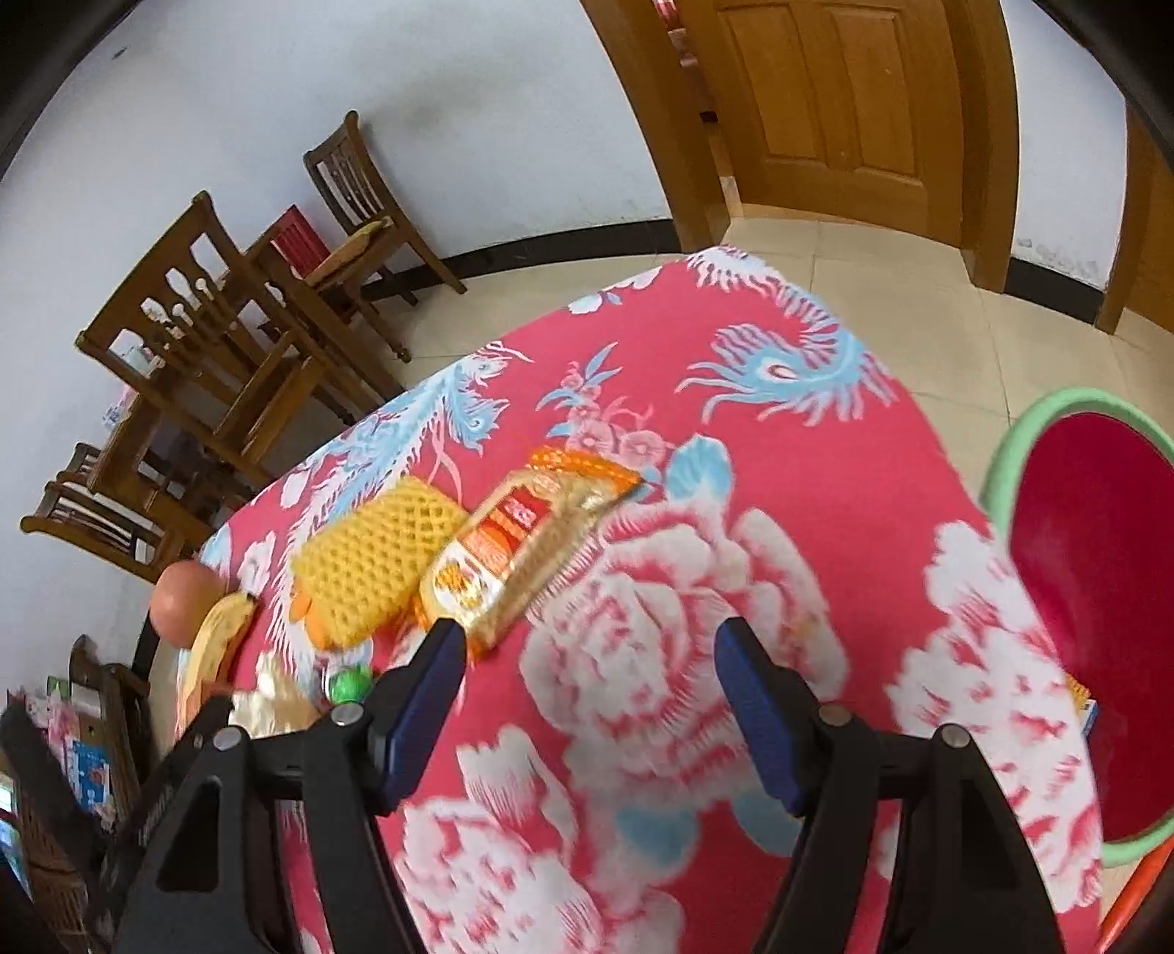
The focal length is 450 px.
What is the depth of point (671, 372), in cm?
21.1
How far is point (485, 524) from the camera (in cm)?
17.7
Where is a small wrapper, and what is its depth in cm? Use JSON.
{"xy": [503, 555], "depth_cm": 16.6}
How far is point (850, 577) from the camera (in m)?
0.13
